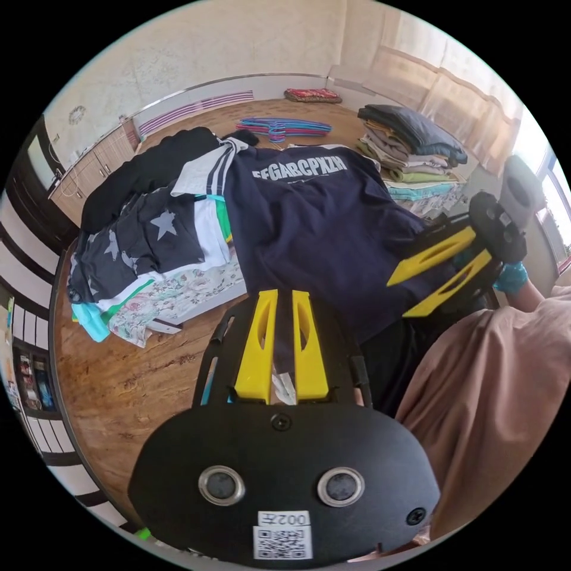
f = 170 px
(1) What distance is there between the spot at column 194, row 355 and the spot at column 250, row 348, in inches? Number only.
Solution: 35.2
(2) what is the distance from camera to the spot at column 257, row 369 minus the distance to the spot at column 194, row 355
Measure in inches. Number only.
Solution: -27.4
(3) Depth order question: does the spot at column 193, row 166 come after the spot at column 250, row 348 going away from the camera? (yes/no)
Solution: Yes.
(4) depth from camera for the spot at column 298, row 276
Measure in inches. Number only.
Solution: 10.4
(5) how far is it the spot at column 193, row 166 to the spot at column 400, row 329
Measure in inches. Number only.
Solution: 20.4
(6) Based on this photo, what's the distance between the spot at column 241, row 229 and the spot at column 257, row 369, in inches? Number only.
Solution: 12.1
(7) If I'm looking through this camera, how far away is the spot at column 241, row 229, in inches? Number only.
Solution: 12.6
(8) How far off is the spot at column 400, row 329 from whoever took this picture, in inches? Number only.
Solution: 7.9
